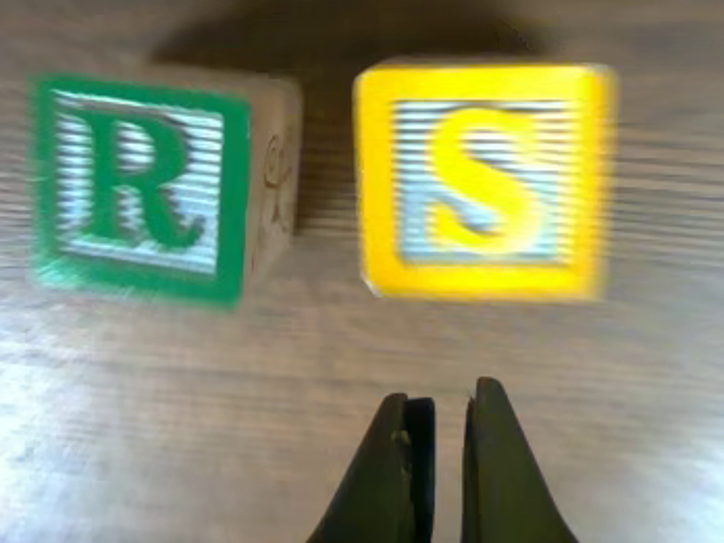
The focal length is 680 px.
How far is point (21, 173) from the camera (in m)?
0.123
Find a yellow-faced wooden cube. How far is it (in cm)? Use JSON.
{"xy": [481, 136], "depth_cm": 8.4}
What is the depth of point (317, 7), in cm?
11.2
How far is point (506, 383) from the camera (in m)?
0.126
